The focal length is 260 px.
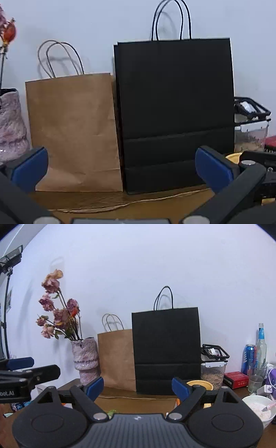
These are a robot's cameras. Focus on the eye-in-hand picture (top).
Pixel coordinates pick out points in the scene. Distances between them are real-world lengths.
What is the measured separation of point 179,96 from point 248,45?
29.1 centimetres

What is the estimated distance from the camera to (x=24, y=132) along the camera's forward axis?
21.42 inches

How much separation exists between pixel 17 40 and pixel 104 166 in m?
0.369

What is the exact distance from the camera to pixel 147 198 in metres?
0.528

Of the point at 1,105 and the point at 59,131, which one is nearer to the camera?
the point at 1,105

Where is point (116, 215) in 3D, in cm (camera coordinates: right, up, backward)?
(-3.2, -16.7, -38.8)

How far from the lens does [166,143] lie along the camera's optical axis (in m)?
0.541

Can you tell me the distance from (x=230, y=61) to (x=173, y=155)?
0.785 ft

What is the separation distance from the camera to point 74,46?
58.3cm

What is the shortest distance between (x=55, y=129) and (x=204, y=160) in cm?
47.9

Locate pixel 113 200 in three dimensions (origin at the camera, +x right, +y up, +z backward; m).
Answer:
(-0.050, -0.191, -0.522)

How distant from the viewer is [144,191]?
551 mm

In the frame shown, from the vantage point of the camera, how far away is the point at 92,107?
1.813ft

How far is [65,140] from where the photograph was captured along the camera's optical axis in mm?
557

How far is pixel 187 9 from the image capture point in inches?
23.79

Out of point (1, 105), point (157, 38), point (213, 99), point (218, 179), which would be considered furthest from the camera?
point (157, 38)

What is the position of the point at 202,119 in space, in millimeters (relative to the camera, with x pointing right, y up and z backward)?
(139, -18, -542)

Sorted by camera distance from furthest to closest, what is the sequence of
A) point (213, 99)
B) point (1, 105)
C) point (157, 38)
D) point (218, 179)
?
point (157, 38)
point (213, 99)
point (1, 105)
point (218, 179)

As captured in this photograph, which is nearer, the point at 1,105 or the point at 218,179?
the point at 218,179

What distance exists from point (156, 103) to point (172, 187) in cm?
19.4

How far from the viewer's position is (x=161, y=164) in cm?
54.7

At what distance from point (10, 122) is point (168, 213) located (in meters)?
0.365
